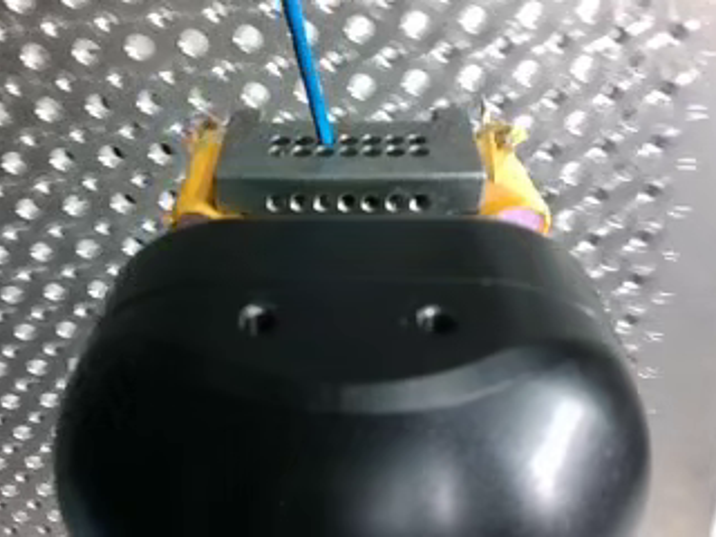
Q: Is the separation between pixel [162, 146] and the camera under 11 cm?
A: Nope.
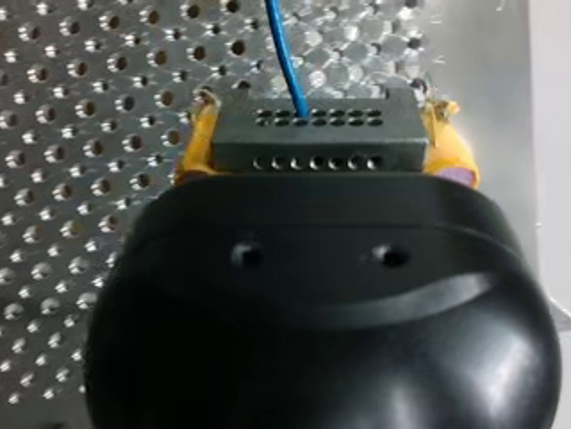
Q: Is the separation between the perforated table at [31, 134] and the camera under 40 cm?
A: Yep.
